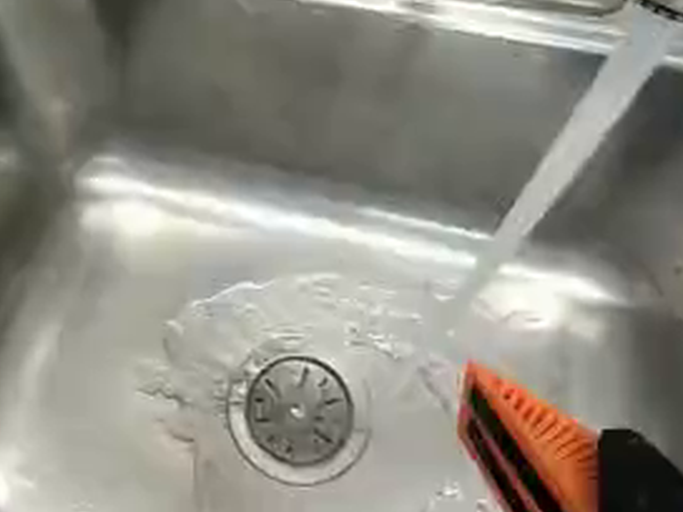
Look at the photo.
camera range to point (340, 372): 0.48 meters
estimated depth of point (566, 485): 0.14 meters
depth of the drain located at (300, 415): 0.47 meters
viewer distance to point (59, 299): 0.46 meters
